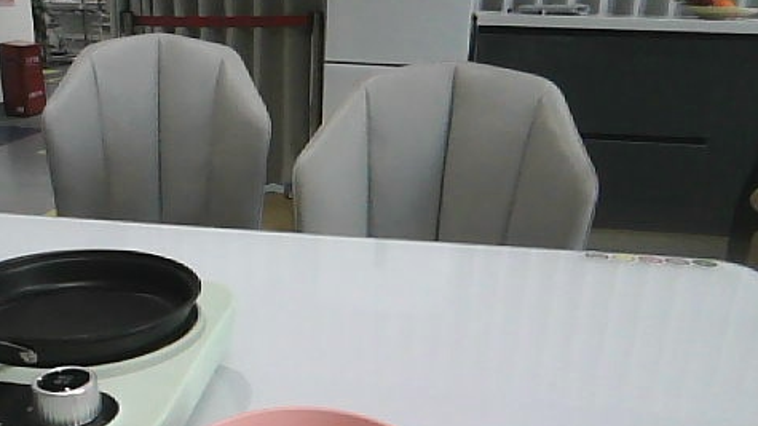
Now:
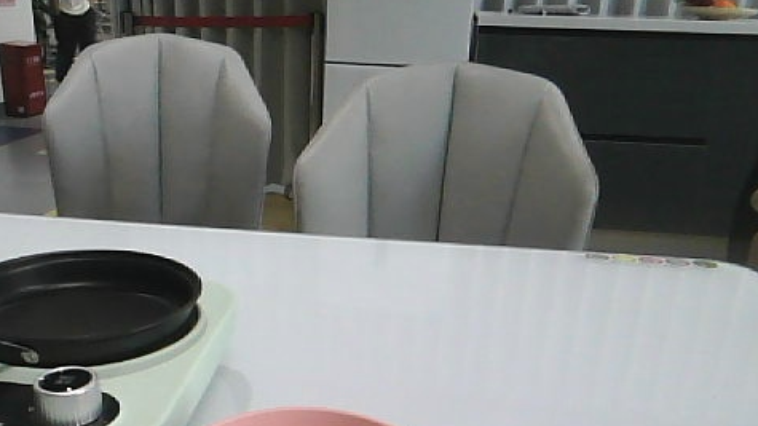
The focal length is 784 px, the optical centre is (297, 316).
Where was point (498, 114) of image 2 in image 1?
[498, 113]
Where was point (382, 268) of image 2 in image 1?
[381, 268]
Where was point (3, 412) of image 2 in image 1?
[2, 412]
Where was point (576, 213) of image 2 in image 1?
[576, 212]
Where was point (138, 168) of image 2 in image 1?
[137, 168]
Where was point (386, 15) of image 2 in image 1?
[386, 14]
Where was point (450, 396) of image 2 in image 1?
[450, 395]
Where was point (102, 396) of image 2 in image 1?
[101, 396]
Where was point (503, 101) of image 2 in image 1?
[503, 100]
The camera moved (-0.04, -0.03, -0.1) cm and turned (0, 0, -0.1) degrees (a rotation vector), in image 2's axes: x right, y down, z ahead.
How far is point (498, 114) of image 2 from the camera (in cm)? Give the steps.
In image 1: (498, 113)
Lens distortion: small
With the camera's turn undone = (498, 113) rotated by (0, 0, 0.1) degrees = (498, 113)
Shift in y = 113 - 114 = -1 px, too small to triangulate
Estimated depth ≈ 128.9 cm
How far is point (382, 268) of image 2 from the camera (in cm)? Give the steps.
In image 1: (381, 268)
Lens distortion: small
With the camera's turn undone = (381, 268) rotated by (0, 0, 0.1) degrees = (381, 268)
Shift in x = 381 - 382 = -1 px, too small to triangulate
Estimated depth ≈ 81.8 cm
